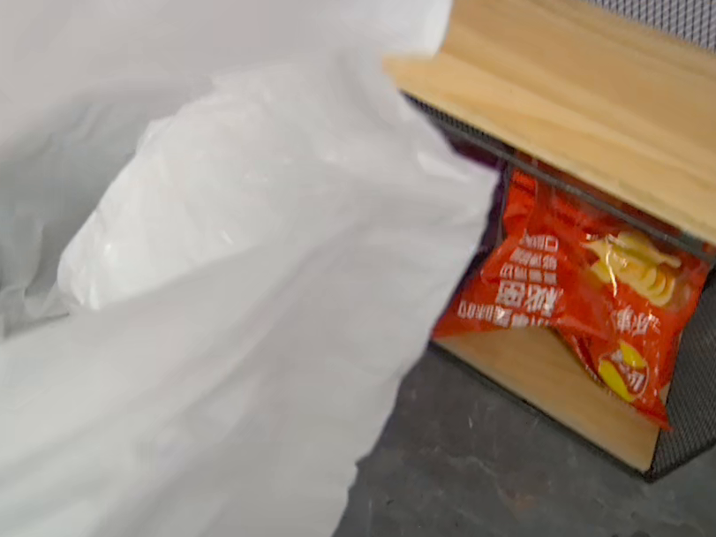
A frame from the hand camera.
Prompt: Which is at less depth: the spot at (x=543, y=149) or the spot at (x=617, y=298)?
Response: spot at (x=543, y=149)

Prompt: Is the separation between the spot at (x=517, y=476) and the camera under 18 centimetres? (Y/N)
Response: N.

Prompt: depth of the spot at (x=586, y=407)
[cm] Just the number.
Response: 41.1

